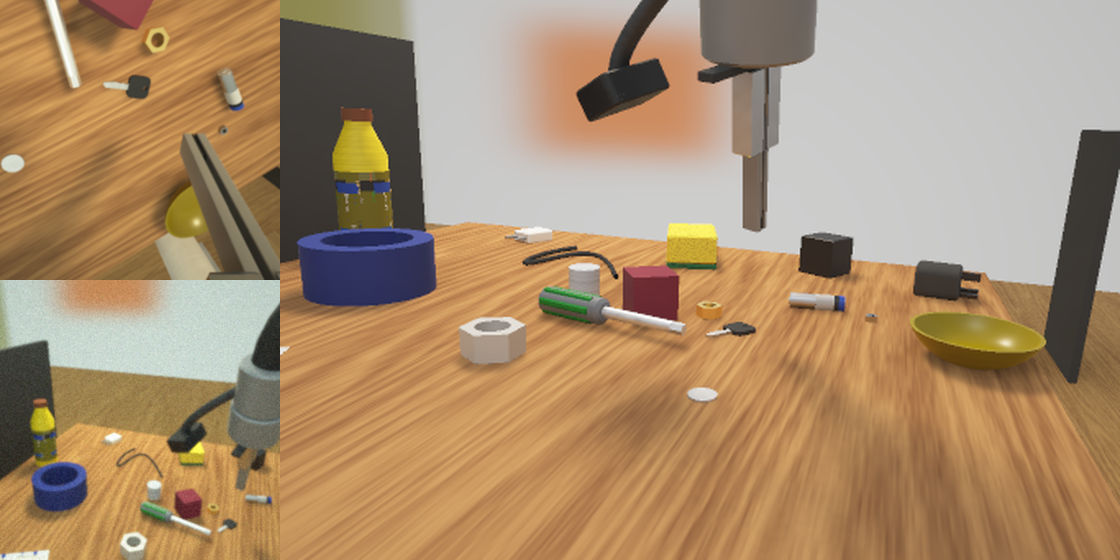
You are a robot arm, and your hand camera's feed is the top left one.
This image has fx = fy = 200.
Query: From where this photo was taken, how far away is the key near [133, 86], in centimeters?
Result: Roughly 18.0 centimeters.
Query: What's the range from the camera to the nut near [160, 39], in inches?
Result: Approximately 6.5 inches.
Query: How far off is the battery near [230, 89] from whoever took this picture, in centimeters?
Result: Approximately 21.2 centimeters.
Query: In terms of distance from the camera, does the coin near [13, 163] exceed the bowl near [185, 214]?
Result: No
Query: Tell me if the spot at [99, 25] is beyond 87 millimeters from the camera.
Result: Yes
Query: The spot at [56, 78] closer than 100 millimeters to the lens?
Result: No
